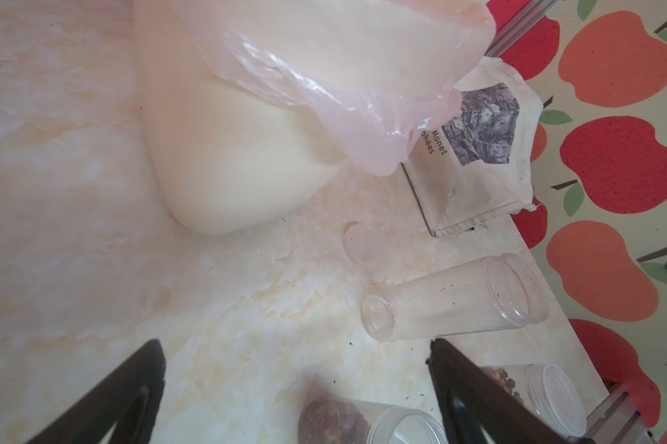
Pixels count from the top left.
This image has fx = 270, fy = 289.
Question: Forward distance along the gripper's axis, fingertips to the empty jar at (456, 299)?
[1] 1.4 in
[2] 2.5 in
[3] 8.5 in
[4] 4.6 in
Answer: [4] 4.6 in

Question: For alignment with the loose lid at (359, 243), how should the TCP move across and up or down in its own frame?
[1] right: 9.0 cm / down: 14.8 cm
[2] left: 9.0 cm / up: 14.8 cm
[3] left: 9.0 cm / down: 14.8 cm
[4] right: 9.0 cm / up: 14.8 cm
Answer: [1] right: 9.0 cm / down: 14.8 cm

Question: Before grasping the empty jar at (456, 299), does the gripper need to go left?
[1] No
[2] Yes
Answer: [1] No

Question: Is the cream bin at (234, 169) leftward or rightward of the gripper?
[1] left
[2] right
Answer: [1] left

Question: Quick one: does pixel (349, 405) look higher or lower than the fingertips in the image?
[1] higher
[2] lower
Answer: [2] lower

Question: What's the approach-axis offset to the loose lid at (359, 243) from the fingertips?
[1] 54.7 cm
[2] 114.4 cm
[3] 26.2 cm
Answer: [3] 26.2 cm

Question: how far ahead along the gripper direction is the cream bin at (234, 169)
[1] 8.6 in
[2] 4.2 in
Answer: [2] 4.2 in

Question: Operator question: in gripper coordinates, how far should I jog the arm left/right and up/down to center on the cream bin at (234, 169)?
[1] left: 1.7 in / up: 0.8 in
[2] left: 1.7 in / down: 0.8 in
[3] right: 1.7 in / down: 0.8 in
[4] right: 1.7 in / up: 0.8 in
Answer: [1] left: 1.7 in / up: 0.8 in

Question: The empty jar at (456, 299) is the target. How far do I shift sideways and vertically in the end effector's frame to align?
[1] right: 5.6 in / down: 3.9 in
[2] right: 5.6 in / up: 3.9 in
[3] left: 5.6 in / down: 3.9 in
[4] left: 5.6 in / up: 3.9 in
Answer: [1] right: 5.6 in / down: 3.9 in

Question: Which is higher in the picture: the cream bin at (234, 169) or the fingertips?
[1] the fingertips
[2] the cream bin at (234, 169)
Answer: [2] the cream bin at (234, 169)

